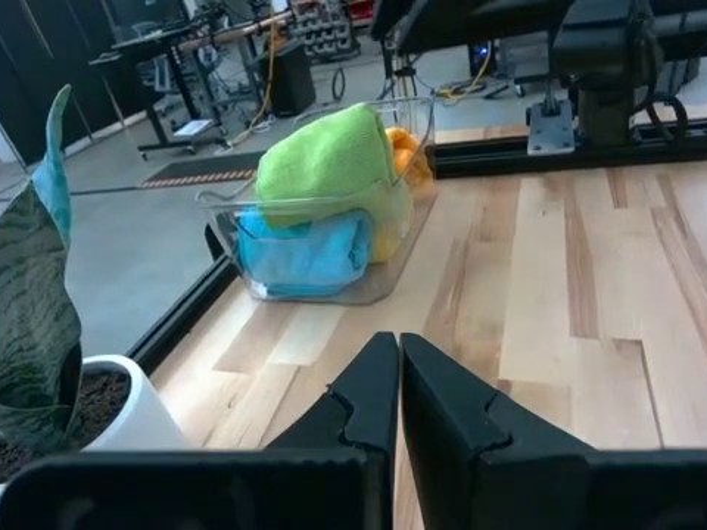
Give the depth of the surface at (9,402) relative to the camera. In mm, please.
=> 216
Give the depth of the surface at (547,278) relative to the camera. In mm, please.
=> 384
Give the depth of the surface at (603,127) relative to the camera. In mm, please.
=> 514
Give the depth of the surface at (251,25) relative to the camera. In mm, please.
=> 4078
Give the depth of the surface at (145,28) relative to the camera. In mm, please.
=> 3952
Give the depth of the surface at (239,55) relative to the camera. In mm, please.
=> 4214
